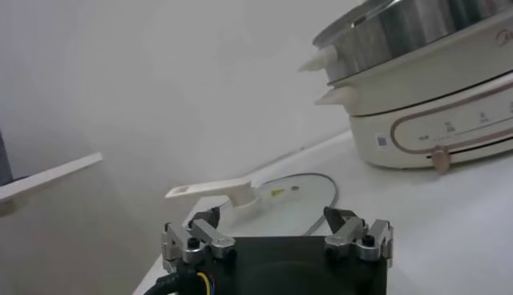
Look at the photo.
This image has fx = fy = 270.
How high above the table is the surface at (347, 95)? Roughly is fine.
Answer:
roughly 13 cm
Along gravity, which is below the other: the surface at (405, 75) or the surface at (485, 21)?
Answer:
the surface at (405, 75)
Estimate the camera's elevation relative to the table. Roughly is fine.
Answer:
roughly 17 cm
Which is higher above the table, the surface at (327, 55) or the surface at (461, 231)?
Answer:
the surface at (327, 55)
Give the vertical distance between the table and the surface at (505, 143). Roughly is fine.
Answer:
roughly 2 cm
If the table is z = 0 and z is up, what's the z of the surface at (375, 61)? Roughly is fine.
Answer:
roughly 15 cm
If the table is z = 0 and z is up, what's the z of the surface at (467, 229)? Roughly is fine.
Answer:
roughly 0 cm
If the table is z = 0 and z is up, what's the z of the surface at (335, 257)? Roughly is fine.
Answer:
roughly 9 cm
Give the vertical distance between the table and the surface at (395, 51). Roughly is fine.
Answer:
roughly 16 cm
